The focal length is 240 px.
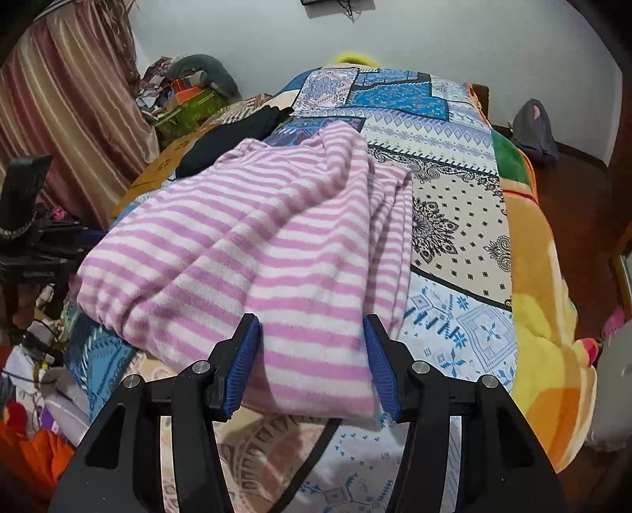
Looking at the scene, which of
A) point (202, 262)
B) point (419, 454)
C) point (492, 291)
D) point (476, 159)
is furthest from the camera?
point (476, 159)

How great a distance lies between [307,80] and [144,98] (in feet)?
5.297

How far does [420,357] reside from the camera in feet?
0.471

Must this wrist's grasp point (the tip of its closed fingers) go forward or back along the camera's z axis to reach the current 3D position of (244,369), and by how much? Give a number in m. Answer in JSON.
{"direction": "back", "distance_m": 0.042}

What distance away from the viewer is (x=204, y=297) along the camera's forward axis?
125mm

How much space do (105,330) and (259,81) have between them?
72.72 inches

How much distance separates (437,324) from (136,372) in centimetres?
21.9

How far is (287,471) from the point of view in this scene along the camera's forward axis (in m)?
0.100

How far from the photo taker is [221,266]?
13.0 cm

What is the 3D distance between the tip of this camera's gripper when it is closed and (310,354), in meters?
0.025

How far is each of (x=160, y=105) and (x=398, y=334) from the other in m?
2.107

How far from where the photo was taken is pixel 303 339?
0.108 m

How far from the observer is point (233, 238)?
0.135 metres

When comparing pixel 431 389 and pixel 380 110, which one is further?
pixel 380 110

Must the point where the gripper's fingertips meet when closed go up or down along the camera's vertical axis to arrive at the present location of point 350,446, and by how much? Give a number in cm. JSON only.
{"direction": "down", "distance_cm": 7.0}

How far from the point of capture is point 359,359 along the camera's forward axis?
0.104 metres

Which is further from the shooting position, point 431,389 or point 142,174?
point 142,174

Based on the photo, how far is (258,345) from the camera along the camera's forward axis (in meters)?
0.110

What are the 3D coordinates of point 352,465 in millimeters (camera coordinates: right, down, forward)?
(26, 119, 105)

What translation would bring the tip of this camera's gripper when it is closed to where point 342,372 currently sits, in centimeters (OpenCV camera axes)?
(1.5, 1.3, -2.8)

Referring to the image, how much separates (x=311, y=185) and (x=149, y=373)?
170mm

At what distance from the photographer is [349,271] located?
0.127 meters

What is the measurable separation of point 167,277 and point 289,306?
7.3 centimetres

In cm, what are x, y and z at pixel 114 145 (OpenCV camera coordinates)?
(-141.0, -86.1, 119.8)

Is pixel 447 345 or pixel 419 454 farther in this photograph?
pixel 447 345

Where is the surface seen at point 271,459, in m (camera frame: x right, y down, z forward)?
(-0.020, 0.110, 0.103)

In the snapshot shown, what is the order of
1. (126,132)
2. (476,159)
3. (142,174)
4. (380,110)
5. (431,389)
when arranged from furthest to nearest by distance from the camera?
(126,132)
(142,174)
(380,110)
(476,159)
(431,389)
